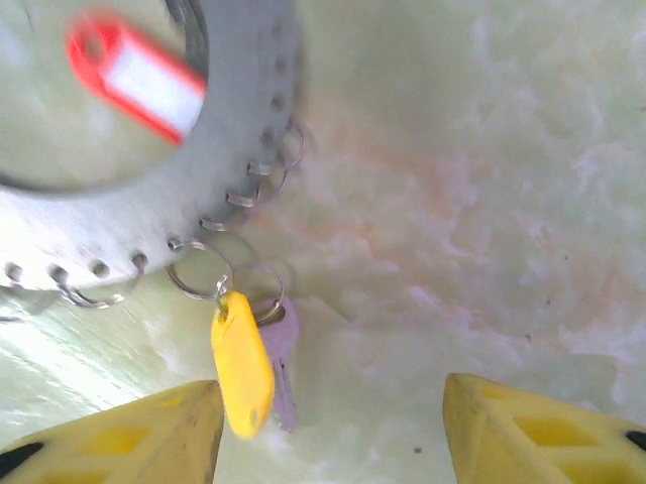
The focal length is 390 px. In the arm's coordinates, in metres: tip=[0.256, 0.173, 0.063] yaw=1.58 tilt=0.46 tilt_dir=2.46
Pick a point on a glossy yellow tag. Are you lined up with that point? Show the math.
Glossy yellow tag: at (242, 363)
Going straight down, the gripper lands at: (285, 329)
Gap right in the picture ≈ -0.019 m
Gap up in the picture ≈ -0.001 m
Picture right, in the arm's axes = (cos(yaw), sin(yaw)) = (cos(1.58), sin(1.58)) = (-0.009, 1.000)
Picture up, in the arm's axes = (-sin(yaw), cos(yaw)) = (-1.000, -0.009)
Move = gap right × picture right + gap up × picture up = -0.019 × (-0.009, 1.000) + (-0.001) × (-1.000, -0.009) = (0.001, -0.019) m
New position = tip + move = (0.256, 0.173) + (0.001, -0.019) = (0.257, 0.154) m
Length of the move = √(0.001² + (-0.019)²) = 0.019 m
Lined up (within 0.02 m)? 0.019 < 0.02, so yes
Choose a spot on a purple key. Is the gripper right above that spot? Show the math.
Purple key: at (287, 373)
Going straight down, the gripper lands at: (285, 329)
Gap right in the picture ≈ 0.000 m
Gap up in the picture ≈ -0.017 m
Picture right, in the arm's axes = (cos(yaw), sin(yaw)) = (cos(1.58), sin(1.58)) = (-0.009, 1.000)
Picture up, in the arm's axes = (-sin(yaw), cos(yaw)) = (-1.000, -0.009)
Move = gap right × picture right + gap up × picture up = 0.000 × (-0.009, 1.000) + (-0.017) × (-1.000, -0.009) = (0.017, 0.000) m
New position = tip + move = (0.256, 0.173) + (0.017, 0.000) = (0.273, 0.173) m
Length of the move = √(0.017² + 0.000²) = 0.017 m
Lined up (within 0.02 m)? 0.017 < 0.02, so yes
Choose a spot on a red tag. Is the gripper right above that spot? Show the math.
Red tag: at (136, 76)
Going straight down, the gripper lands at: (285, 329)
Gap right in the picture ≈ -0.045 m
Gap up in the picture ≈ 0.087 m
Picture right, in the arm's axes = (cos(yaw), sin(yaw)) = (cos(1.58), sin(1.58)) = (-0.009, 1.000)
Picture up, in the arm's axes = (-sin(yaw), cos(yaw)) = (-1.000, -0.009)
Move = gap right × picture right + gap up × picture up = -0.045 × (-0.009, 1.000) + 0.087 × (-1.000, -0.009) = (-0.087, -0.046) m
New position = tip + move = (0.256, 0.173) + (-0.087, -0.046) = (0.169, 0.127) m
Length of the move = √((-0.087)² + (-0.046)²) = 0.098 m
Lined up (within 0.02 m)? 0.098 ≥ 0.02, so no
